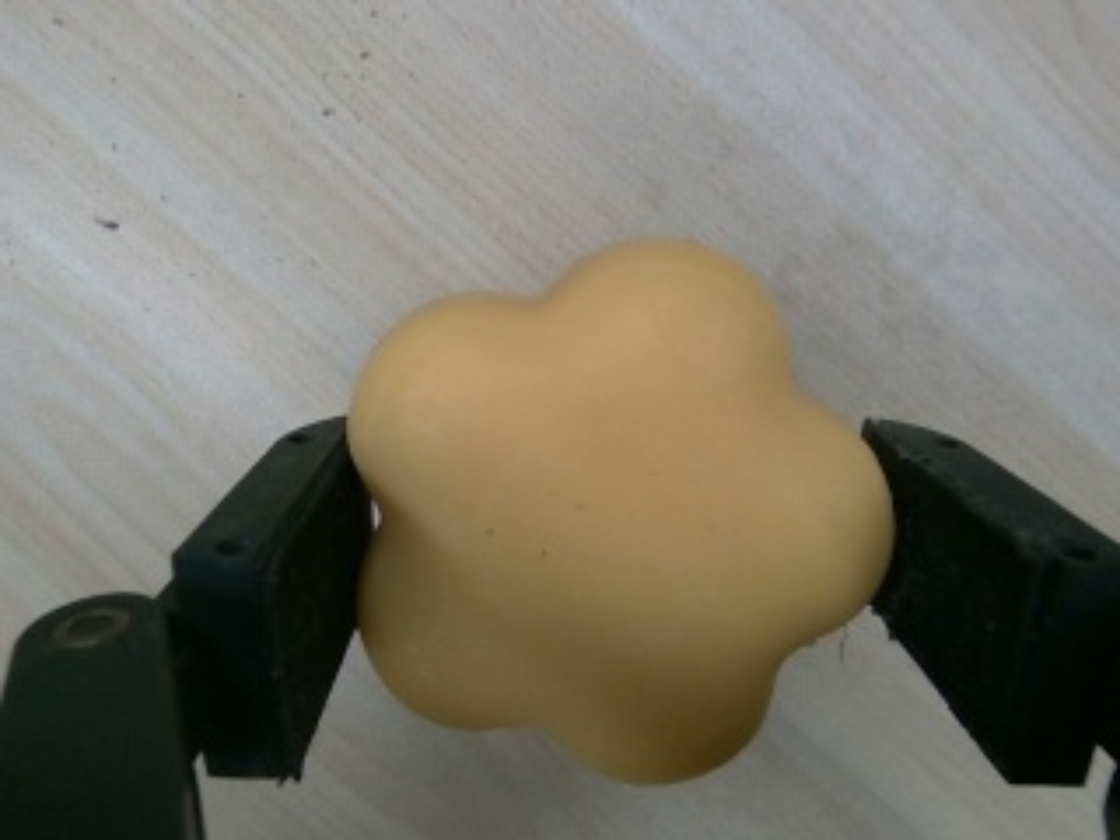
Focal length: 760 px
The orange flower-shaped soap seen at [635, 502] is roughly 5.9 centimeters across.
